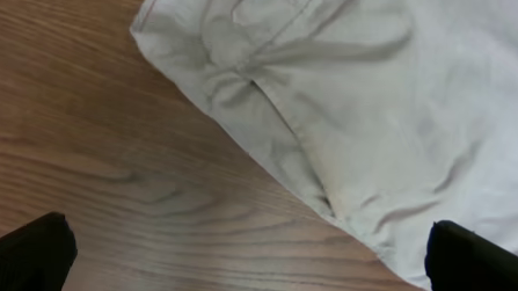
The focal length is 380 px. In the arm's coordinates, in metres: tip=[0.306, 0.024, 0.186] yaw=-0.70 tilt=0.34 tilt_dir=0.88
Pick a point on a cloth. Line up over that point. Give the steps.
Cloth: pixel (381, 26)
Going straight down, the gripper lands at: (249, 116)
Gap right in the image: about 0.097 m
Gap up in the image: about 0.070 m
Image right, in the arm's axes = (cos(yaw), sin(yaw)) = (cos(-0.70), sin(-0.70)) = (0.765, -0.644)
Image up, in the arm's axes = (-sin(yaw), cos(yaw)) = (0.644, 0.765)
Move = gap right * image right + gap up * image up = 0.097 * (0.765, -0.644) + 0.070 * (0.644, 0.765) = (0.119, -0.009) m
New position = tip + move = (0.306, 0.024) + (0.119, -0.009) = (0.425, 0.015) m
Distance to move = sqrt(0.119^2 + (-0.009)^2) = 0.119 m
Lined up already (within 0.02 m)? 0.119 >= 0.02, so no
